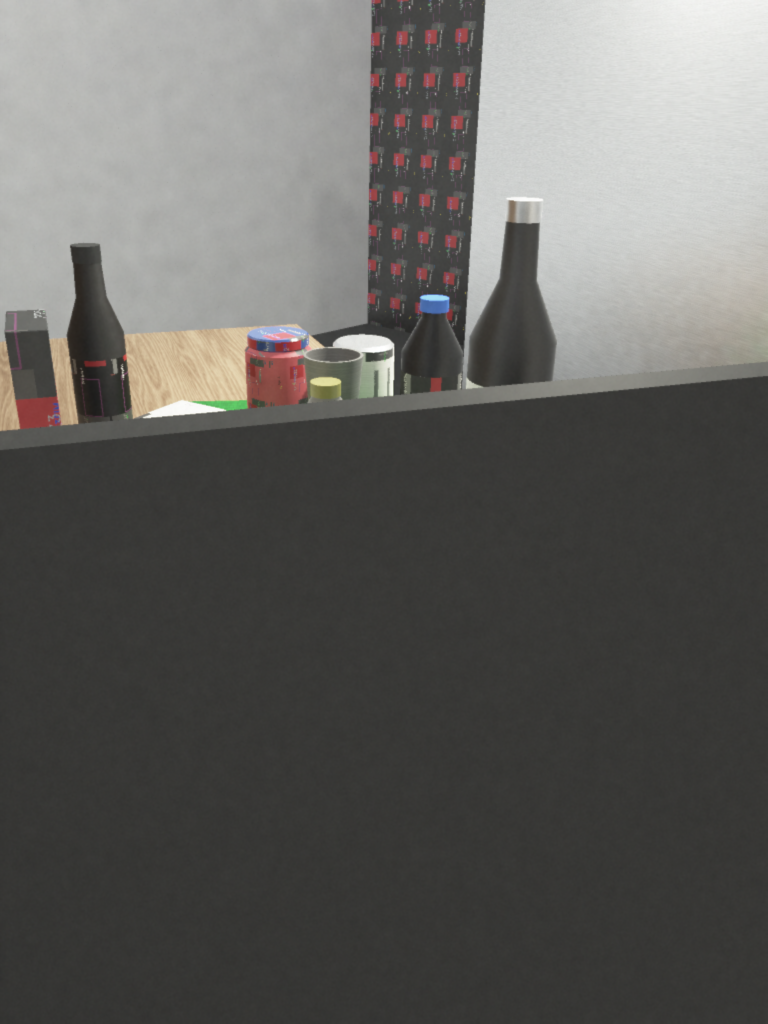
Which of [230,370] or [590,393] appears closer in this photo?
[590,393]

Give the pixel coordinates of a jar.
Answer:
(276,366)

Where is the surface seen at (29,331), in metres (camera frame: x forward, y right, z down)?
(0.780, -0.318, -0.162)

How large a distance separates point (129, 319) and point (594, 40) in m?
2.82

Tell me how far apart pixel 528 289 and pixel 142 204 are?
324.8 cm

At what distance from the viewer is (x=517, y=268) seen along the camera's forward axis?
720 mm

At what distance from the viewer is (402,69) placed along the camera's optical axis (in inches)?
162.91

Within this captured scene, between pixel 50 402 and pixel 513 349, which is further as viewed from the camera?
pixel 50 402

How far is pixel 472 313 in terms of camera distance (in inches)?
67.61

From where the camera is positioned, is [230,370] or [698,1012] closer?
[698,1012]

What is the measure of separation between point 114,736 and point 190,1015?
0.18 m

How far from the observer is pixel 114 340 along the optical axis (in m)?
0.93

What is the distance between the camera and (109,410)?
37.68 inches

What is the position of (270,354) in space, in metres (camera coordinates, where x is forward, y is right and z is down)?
(1.035, -0.135, -0.187)

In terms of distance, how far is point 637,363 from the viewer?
48.97 inches

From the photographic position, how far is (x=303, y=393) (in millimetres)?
1068

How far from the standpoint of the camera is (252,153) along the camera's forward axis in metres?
3.90

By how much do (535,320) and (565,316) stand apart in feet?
2.34
